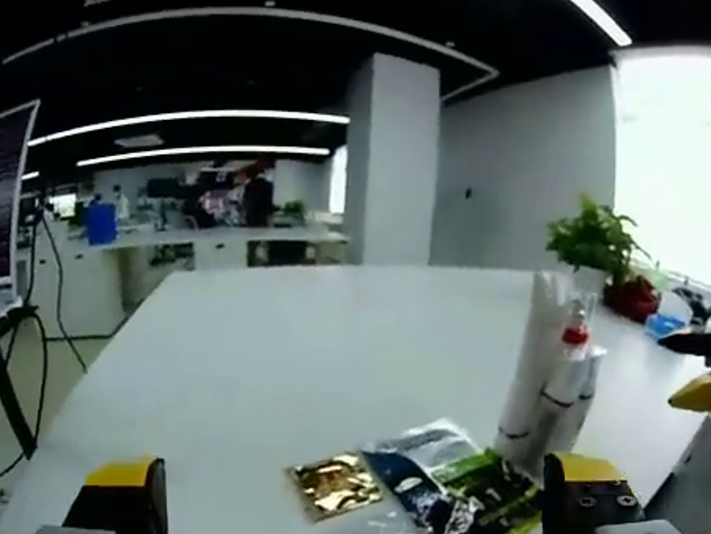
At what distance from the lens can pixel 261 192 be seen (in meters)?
3.915

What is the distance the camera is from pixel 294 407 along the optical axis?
1.101ft

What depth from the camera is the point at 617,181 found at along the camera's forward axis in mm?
1860

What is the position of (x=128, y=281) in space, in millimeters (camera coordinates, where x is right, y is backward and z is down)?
(-2072, -2545, 51)

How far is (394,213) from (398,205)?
3.38 inches

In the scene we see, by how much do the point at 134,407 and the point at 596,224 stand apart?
4.179ft

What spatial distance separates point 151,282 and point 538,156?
407.3cm

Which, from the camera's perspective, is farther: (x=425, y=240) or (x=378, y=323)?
(x=425, y=240)

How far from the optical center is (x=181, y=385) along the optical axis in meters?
0.352

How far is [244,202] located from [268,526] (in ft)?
13.790

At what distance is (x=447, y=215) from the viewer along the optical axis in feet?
11.967

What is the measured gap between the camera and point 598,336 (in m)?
0.623

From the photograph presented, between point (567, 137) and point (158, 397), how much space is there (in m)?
3.031

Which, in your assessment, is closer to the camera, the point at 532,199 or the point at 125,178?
the point at 532,199

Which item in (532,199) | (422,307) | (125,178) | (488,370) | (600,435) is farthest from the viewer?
(125,178)

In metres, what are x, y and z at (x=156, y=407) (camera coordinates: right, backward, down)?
(-0.223, -0.299, 0.148)

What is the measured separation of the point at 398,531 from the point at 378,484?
5.1 centimetres

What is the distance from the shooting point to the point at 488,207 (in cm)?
309.3

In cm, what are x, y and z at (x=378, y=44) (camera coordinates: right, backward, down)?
(22.6, -263.6, -210.9)

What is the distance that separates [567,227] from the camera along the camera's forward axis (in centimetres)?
100.4

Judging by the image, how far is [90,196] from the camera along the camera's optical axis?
4.016 meters

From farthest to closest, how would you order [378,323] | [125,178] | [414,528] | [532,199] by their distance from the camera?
[125,178] > [532,199] > [378,323] > [414,528]

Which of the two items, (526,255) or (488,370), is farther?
(526,255)
